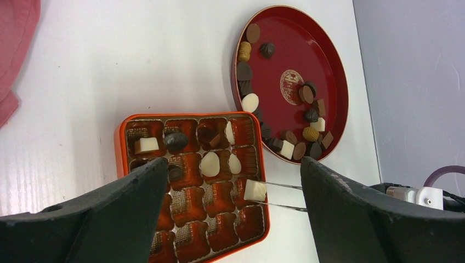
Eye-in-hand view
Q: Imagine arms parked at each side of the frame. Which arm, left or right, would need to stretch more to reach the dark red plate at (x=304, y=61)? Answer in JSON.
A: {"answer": "left"}
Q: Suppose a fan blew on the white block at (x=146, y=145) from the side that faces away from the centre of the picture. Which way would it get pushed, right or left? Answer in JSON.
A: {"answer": "right"}
